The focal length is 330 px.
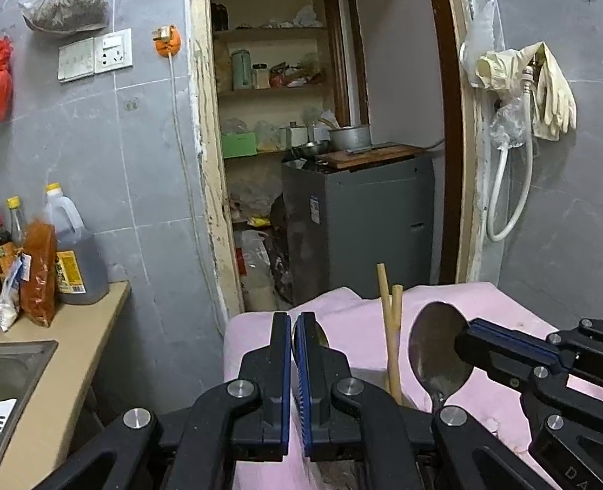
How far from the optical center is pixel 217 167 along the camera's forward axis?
679 mm

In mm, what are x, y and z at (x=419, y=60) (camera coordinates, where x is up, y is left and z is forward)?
(768, -504, 1180)

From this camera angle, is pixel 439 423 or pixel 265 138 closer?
pixel 439 423

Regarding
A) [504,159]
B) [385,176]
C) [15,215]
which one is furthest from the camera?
[385,176]

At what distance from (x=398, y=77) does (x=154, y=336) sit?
1.449 meters

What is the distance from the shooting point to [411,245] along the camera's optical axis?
1301mm

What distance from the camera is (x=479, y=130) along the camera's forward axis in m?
0.792

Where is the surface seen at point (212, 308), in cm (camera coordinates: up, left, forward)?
(-15.1, 21.2, 76.5)

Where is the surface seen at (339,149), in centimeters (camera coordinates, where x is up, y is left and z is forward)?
(42.0, -17.0, 141.2)

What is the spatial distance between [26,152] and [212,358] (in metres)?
0.684

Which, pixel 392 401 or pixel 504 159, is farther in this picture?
pixel 504 159

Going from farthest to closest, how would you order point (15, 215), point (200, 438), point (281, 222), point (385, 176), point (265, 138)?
point (265, 138) → point (281, 222) → point (385, 176) → point (15, 215) → point (200, 438)

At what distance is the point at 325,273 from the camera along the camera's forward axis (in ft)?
4.195

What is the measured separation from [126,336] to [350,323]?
22.28 inches

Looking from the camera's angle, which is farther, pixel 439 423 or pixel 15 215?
pixel 15 215

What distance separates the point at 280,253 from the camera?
1.765m

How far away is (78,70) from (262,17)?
1.617 m

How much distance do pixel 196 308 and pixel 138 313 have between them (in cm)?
14.4

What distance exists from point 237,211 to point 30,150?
148.3 centimetres

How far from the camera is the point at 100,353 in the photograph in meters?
0.455

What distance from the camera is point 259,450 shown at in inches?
2.66

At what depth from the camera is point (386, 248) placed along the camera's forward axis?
1.265 m

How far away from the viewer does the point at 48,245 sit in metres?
0.502
